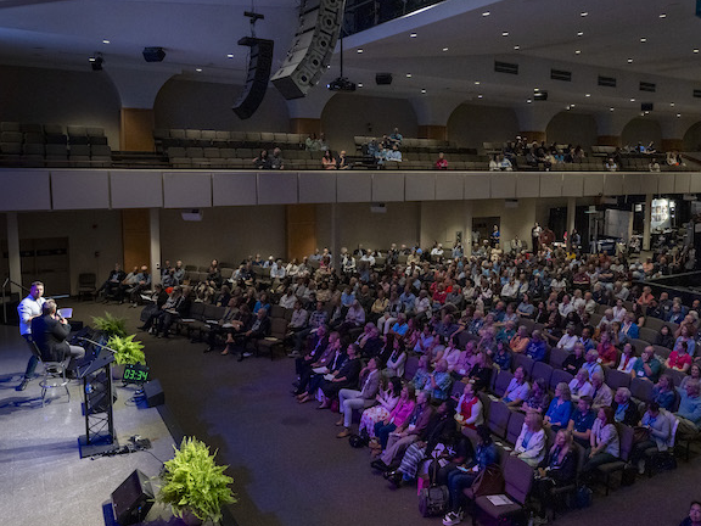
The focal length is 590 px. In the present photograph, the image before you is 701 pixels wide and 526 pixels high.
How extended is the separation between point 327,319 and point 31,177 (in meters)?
7.55

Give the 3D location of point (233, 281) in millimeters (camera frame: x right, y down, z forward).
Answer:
(-2787, 402, 15075)

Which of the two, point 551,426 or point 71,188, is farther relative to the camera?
point 71,188

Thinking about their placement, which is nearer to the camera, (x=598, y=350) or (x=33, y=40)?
(x=598, y=350)

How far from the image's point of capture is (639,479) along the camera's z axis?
679 cm

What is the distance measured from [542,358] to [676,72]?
53.2 feet

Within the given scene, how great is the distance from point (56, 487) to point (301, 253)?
1487 cm

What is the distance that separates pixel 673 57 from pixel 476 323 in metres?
12.1

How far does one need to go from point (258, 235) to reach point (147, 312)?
7.52 metres

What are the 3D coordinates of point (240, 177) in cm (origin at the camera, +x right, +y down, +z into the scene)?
(-289, -239, 1640)

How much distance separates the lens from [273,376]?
10.6m

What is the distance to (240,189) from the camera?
1647cm

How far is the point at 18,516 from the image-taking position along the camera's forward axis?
6073mm

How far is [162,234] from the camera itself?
1937cm

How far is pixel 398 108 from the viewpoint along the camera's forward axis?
23519 mm

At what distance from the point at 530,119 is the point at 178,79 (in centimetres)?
1507

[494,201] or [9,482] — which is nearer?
[9,482]

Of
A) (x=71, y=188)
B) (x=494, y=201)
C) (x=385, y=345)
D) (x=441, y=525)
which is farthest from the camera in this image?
(x=494, y=201)

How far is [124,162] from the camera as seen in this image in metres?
16.0

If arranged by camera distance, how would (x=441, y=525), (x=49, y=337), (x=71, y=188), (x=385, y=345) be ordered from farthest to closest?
(x=71, y=188) → (x=385, y=345) → (x=49, y=337) → (x=441, y=525)

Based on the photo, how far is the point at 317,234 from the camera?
70.3ft

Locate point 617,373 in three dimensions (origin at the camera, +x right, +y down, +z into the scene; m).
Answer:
(3.81, 1.54, 8.20)

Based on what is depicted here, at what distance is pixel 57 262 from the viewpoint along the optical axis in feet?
59.9
